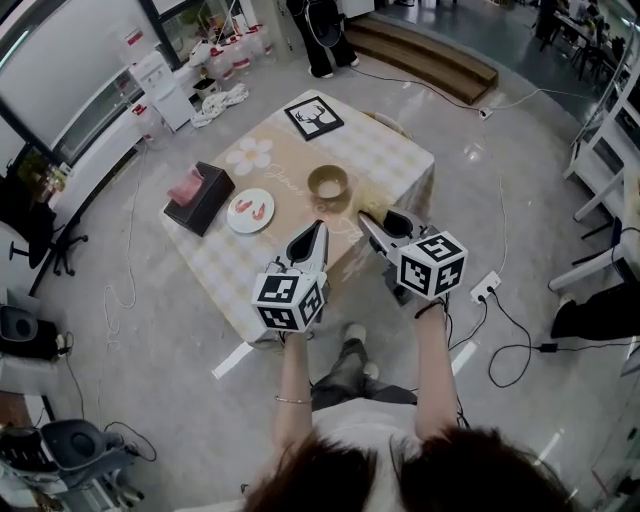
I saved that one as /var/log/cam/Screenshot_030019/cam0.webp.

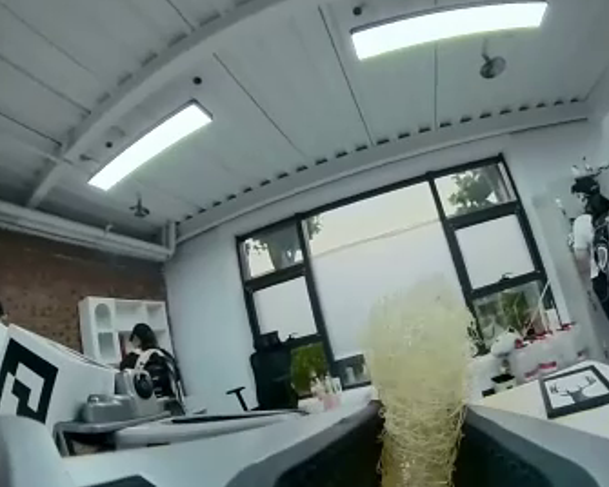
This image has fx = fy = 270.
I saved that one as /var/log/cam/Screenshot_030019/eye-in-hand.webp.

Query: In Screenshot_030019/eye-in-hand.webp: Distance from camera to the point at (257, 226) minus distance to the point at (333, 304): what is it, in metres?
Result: Around 0.51 meters deeper.
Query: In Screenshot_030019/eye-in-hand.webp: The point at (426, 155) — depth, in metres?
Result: Around 2.89 meters.
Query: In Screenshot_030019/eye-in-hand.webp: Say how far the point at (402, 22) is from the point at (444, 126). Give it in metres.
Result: The distance is about 1.76 meters.
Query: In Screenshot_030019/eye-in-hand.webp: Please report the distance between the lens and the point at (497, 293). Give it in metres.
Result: I'd say 2.40 meters.
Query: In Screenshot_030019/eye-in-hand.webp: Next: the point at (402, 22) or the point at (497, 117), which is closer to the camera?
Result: The point at (402, 22) sits closer.
